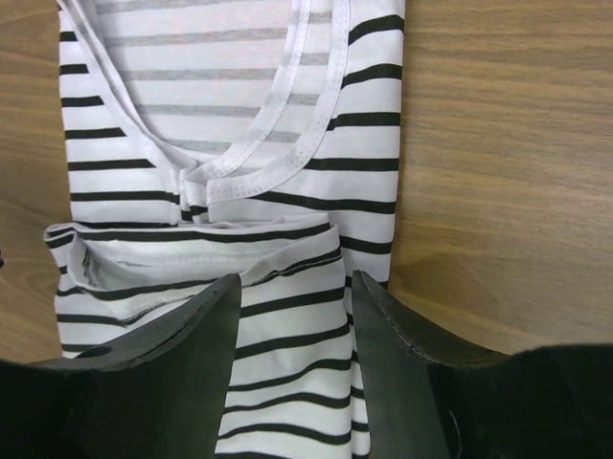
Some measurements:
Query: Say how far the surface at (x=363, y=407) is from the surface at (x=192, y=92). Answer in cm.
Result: about 18.1 cm
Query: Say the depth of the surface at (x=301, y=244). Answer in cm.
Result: about 17.2 cm
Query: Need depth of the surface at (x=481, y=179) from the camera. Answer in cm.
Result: about 15.4 cm
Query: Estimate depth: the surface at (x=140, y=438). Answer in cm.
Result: about 6.5 cm
